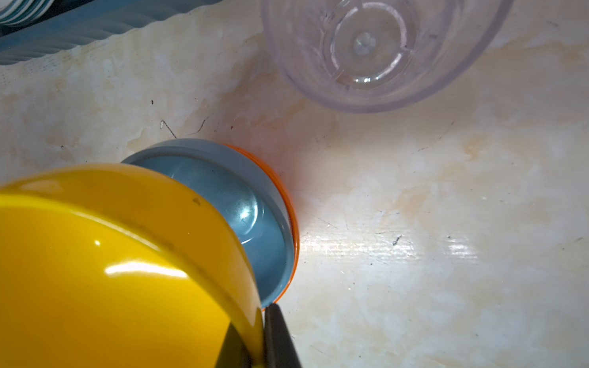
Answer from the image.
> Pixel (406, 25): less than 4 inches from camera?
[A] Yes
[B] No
[B]
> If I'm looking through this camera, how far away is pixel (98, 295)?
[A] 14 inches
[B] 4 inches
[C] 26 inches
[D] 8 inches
[B]
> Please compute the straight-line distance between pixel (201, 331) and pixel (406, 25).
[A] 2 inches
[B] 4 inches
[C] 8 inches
[C]
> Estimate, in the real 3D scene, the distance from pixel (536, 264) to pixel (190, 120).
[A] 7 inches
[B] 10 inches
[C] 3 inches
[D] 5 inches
[B]
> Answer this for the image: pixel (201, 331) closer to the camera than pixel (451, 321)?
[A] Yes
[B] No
[A]
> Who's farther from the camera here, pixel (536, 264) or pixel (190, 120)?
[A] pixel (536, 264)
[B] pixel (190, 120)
[B]
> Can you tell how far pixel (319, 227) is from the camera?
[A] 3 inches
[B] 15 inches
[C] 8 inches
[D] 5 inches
[C]
